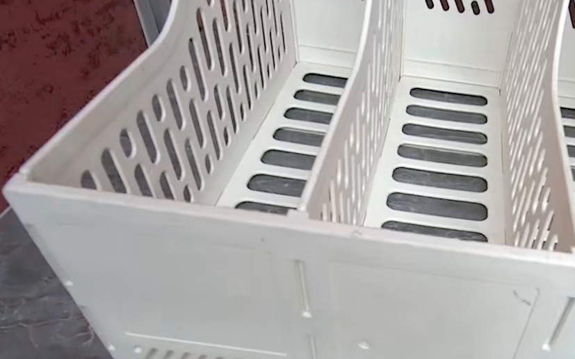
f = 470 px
I want to know how far the surface at (518, 213) is from the camera. [inches]
=> Around 8.1 inches
Which object lies further away from the lens, the surface at (266, 130) or the surface at (328, 143)?
=> The surface at (266, 130)
Compare the surface at (469, 290) with the surface at (52, 62): which one is closer to the camera?
=> The surface at (469, 290)
Out of the surface at (83, 278) and the surface at (519, 260), which is closer in?
=> The surface at (519, 260)
Give the 3D distance separating the surface at (328, 143) and the surface at (469, 290). [inches]
=> Around 2.5 inches
How long would a straight line from the surface at (519, 260) to the surface at (83, 278) be, in inches?
=> Around 5.4 inches
